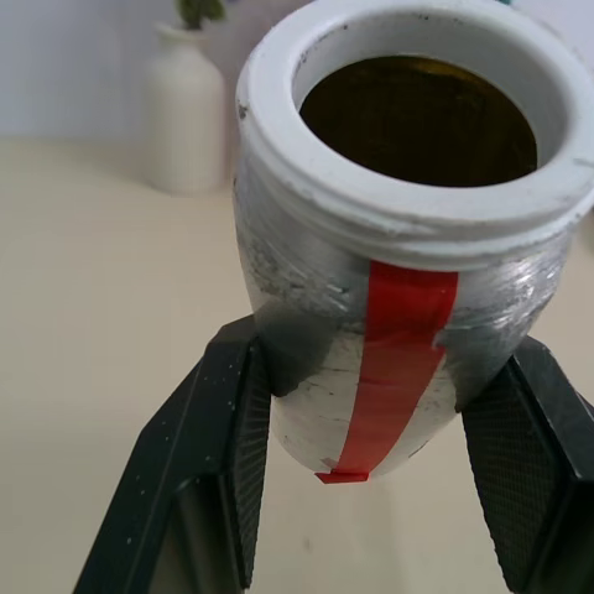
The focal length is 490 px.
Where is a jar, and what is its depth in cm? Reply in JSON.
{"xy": [396, 287], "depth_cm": 5.4}
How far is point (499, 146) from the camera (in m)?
0.068
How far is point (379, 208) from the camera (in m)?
0.050
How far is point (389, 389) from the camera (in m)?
0.068
